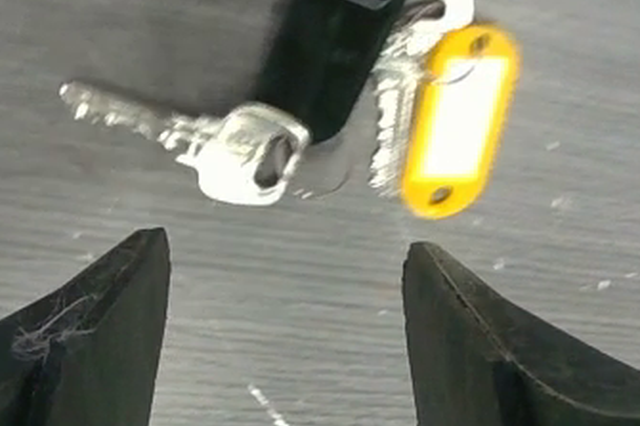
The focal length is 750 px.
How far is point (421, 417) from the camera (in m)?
0.127
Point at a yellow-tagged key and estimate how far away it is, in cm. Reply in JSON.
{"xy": [474, 62], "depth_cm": 16.5}
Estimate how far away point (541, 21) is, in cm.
16.9
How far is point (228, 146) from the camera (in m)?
0.167
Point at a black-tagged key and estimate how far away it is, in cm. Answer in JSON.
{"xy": [346, 4], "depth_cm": 15.2}
